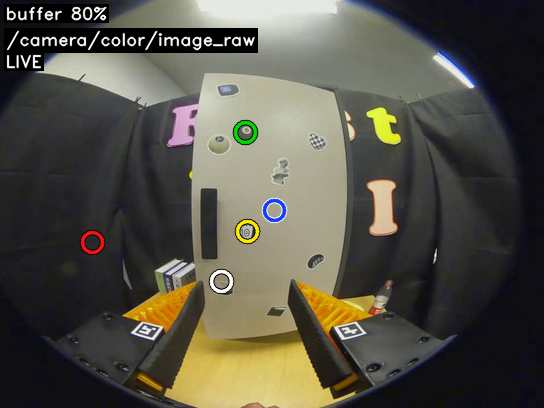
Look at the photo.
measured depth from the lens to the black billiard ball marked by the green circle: 13 inches
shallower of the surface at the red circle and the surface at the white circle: The surface at the white circle
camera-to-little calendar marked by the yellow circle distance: 13 inches
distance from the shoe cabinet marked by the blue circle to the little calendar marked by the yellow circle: 3 inches
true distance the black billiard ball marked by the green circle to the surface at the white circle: 13 inches
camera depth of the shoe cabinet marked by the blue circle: 14 inches
